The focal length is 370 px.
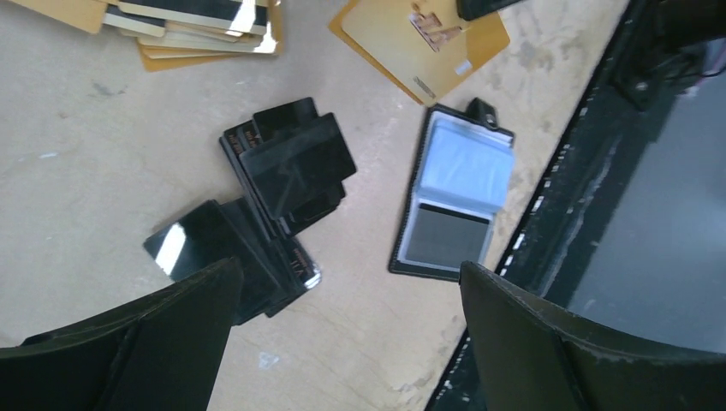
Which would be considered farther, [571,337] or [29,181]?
[29,181]

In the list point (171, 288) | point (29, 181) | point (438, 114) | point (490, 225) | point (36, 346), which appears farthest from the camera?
point (490, 225)

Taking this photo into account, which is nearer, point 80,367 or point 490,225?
point 80,367

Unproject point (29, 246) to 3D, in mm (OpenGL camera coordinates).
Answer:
(-221, -24, -237)

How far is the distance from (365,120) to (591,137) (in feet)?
0.872

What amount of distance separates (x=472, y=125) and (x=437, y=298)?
0.170 m

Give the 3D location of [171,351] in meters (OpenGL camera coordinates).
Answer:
(-0.051, -0.037, -0.094)

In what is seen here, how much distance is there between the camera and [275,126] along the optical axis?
271 mm

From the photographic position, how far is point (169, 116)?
25.5cm

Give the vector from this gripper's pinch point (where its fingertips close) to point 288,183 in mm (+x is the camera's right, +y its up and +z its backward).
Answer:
(-52, 43, -129)

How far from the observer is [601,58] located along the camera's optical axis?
40.7 centimetres

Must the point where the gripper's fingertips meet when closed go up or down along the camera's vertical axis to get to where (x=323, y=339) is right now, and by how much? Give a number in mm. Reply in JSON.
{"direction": "down", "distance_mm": 91}

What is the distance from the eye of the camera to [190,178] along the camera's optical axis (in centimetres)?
26.6

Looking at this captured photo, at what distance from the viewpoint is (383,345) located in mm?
349

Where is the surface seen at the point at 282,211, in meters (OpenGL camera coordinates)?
(-0.064, -0.002, -0.275)

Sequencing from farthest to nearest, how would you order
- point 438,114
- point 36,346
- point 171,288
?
point 438,114 > point 171,288 > point 36,346

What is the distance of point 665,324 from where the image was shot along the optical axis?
508 millimetres

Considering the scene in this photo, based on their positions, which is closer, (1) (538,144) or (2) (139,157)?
(2) (139,157)

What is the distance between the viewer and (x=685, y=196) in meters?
0.481

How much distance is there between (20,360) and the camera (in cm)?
5.3

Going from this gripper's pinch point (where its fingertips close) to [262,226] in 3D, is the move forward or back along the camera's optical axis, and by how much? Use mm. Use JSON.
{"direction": "forward", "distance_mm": 124}

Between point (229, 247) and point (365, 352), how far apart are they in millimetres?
165

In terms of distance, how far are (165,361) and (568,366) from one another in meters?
0.092

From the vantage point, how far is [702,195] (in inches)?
19.50

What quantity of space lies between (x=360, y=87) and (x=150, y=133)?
161 millimetres

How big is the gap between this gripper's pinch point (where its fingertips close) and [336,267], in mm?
174

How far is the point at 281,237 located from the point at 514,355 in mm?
218
